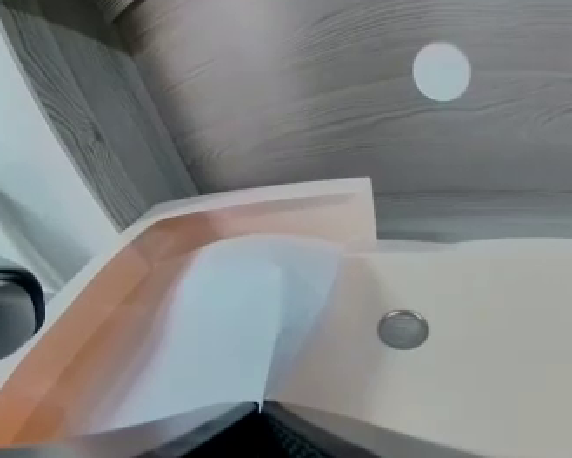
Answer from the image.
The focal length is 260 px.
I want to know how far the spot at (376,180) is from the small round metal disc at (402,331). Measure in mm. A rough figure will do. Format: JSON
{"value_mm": 178}
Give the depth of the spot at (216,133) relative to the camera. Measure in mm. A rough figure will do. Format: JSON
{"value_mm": 304}
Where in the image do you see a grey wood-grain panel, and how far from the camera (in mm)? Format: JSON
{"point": [405, 147], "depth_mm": 244}
